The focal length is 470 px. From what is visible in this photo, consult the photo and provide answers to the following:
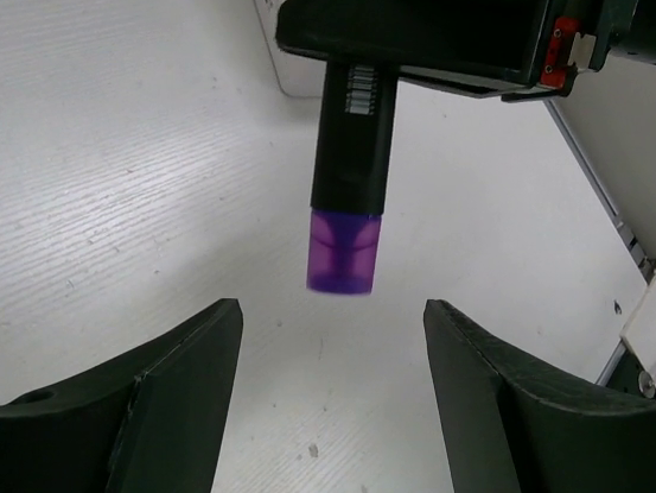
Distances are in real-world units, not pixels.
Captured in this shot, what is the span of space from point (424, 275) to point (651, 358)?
33.3cm

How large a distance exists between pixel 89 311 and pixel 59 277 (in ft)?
0.078

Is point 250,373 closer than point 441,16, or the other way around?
point 441,16

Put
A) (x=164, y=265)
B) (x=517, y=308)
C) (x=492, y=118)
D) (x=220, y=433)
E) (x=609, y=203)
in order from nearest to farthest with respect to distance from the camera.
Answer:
(x=220, y=433)
(x=164, y=265)
(x=517, y=308)
(x=492, y=118)
(x=609, y=203)

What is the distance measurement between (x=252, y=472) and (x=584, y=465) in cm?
25.6

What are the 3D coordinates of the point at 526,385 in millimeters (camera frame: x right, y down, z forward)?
(33, 23, 75)

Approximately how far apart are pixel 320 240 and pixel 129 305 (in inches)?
5.87

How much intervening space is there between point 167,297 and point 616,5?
0.250m

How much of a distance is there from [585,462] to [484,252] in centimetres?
39.0

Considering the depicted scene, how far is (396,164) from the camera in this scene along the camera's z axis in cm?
39.9

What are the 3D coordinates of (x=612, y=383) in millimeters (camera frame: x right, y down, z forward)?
(294, 141, 459)

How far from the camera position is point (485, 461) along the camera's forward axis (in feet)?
0.271

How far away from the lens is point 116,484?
2.88 inches

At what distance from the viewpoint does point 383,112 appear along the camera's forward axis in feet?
0.521

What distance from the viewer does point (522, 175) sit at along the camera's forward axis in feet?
1.595

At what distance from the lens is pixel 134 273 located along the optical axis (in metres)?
0.272

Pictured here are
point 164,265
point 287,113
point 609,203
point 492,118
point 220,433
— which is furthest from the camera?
point 609,203

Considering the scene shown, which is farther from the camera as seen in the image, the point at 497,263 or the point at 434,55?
the point at 497,263

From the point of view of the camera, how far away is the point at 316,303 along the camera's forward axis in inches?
12.72

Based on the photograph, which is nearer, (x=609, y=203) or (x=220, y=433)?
(x=220, y=433)

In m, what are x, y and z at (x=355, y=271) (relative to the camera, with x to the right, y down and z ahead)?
(0.010, 0.009, 0.170)

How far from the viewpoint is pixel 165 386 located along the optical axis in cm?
9.2

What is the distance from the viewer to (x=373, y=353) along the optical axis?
334mm
